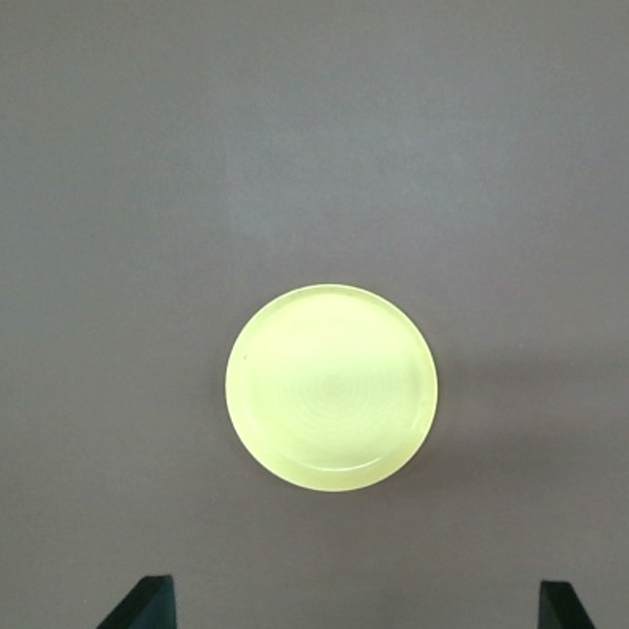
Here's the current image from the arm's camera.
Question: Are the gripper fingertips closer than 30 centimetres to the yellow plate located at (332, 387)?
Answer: no

